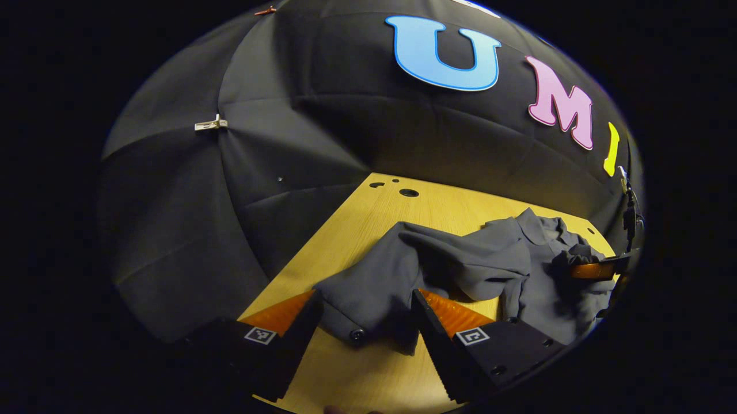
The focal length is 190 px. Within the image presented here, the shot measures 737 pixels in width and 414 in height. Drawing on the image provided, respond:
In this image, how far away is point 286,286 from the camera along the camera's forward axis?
19.1cm

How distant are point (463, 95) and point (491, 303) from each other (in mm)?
502

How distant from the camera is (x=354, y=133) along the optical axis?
489 millimetres

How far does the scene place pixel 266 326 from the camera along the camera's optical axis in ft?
0.238

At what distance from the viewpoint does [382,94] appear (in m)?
0.381

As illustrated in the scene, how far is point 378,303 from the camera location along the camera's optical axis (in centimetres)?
15.6

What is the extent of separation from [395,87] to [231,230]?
2.033 feet

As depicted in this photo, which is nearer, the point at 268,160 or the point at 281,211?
the point at 268,160

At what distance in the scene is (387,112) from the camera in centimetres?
42.4

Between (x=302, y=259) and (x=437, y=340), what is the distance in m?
0.210

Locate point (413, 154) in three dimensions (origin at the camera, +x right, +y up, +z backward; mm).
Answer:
(138, 193, -511)

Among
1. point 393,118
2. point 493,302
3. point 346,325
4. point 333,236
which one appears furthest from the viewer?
point 393,118

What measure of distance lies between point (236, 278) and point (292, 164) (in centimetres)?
42.5

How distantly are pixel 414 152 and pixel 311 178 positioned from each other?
0.321 meters

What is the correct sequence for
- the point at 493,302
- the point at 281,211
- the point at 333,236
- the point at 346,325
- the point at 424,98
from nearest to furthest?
the point at 346,325 < the point at 493,302 < the point at 333,236 < the point at 424,98 < the point at 281,211

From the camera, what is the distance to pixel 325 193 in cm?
57.1

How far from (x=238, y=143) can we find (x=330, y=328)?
51.9 cm

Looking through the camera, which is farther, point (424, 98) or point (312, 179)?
point (312, 179)

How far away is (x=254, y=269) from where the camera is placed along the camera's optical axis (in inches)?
19.07

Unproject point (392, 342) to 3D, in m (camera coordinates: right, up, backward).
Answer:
(0.024, -0.138, -0.130)

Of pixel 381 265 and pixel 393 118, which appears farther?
pixel 393 118

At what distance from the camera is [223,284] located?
0.368 m

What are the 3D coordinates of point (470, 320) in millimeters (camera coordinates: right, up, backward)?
(62, -74, -79)
